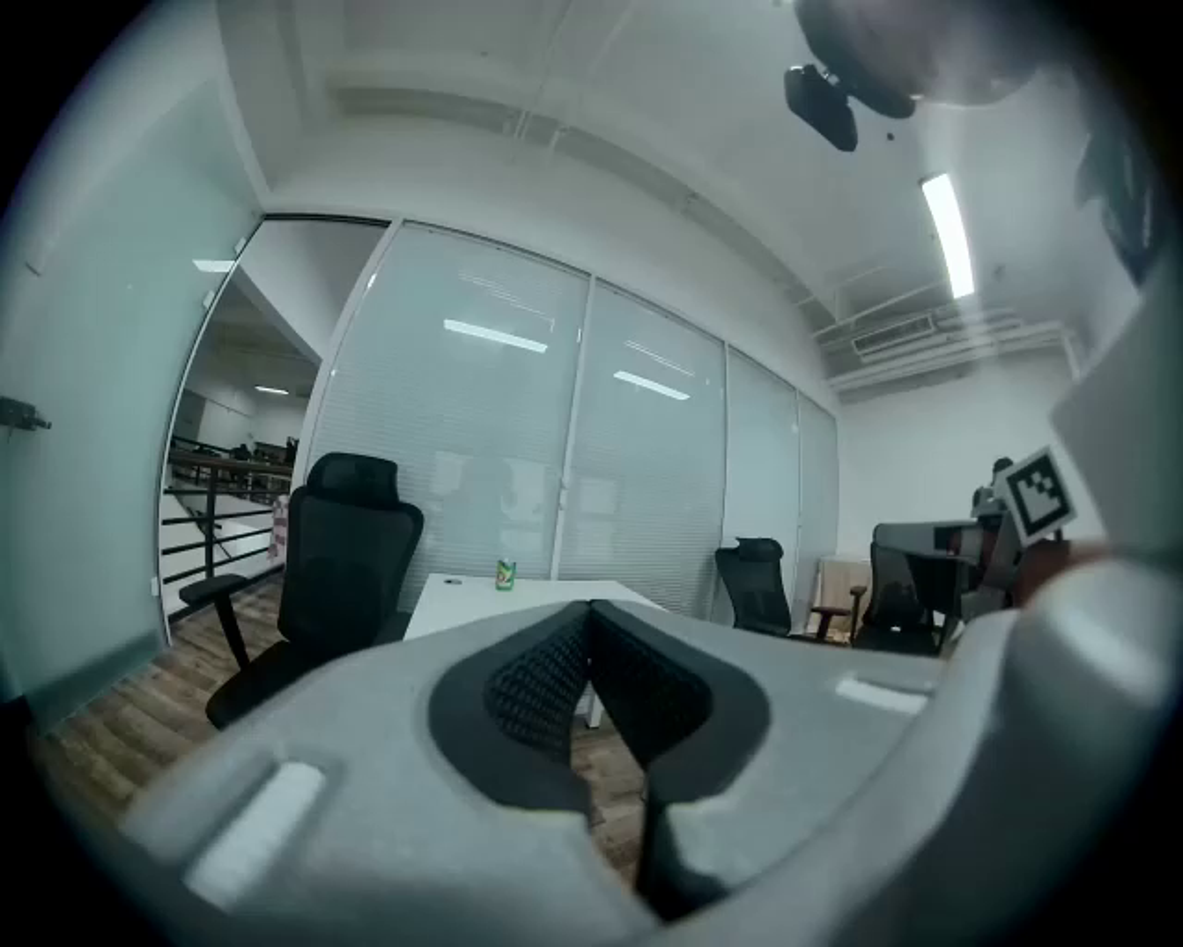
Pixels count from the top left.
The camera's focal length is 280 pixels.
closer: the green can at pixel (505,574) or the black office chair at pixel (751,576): the green can
